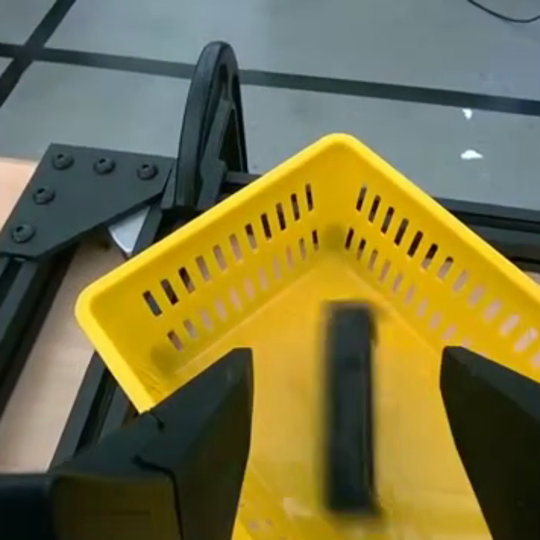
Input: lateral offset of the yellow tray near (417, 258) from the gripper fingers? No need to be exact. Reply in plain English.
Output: The lateral offset of the yellow tray near (417, 258) from the gripper fingertips is 3 centimeters to the right.
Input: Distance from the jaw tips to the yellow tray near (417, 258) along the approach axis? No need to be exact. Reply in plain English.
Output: The remaining forward travel before the fingers are even with the yellow tray near (417, 258) is 7 centimeters.
